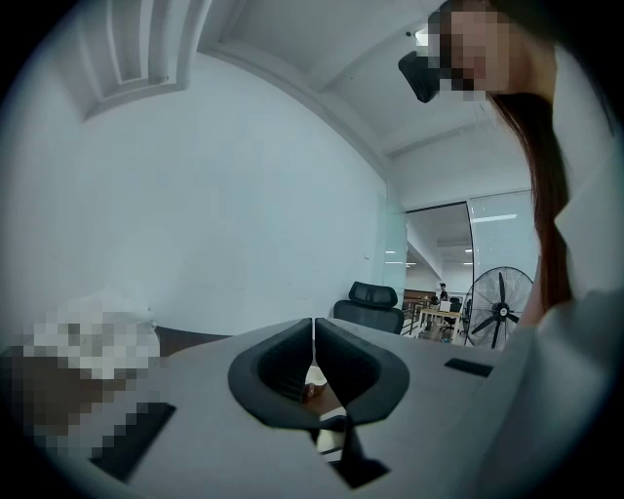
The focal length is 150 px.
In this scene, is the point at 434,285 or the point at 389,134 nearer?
the point at 389,134

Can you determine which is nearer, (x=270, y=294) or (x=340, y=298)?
(x=270, y=294)

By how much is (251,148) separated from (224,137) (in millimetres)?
171

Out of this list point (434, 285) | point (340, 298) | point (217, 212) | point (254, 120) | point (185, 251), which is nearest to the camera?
point (185, 251)

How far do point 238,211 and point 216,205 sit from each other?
0.114 meters

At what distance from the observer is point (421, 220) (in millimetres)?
3482

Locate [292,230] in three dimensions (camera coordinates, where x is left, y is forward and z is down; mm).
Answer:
(135, 919, -115)

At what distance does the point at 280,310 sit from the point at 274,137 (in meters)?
1.138

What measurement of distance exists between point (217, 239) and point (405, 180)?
9.624ft

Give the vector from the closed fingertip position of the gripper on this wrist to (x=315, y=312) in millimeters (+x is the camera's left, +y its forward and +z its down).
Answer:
(0, 879, 397)

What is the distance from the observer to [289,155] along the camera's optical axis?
930 millimetres

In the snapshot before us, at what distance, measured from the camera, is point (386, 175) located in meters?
2.500

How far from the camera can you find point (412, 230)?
2961mm

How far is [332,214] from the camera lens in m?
1.161

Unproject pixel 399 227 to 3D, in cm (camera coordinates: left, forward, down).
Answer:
(-117.6, 186.9, -29.2)

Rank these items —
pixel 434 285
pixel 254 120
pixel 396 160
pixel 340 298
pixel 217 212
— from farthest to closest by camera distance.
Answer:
1. pixel 434 285
2. pixel 396 160
3. pixel 340 298
4. pixel 254 120
5. pixel 217 212

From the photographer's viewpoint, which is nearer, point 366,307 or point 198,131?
point 198,131

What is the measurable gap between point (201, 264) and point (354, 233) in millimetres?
1183

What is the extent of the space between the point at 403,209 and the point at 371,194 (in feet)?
2.642

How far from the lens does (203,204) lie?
0.607m

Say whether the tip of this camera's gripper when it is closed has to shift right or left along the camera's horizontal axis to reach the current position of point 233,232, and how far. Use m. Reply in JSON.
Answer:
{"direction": "left", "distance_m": 0.421}

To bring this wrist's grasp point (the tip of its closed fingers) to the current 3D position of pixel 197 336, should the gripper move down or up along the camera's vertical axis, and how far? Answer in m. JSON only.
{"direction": "down", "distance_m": 0.349}

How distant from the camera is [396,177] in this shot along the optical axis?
2.420 meters

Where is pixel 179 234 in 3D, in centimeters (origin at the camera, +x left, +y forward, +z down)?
(61.9, 53.9, -6.6)

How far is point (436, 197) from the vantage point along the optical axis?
1851 millimetres

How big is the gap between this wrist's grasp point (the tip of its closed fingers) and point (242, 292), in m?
0.726

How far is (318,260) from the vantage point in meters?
1.036
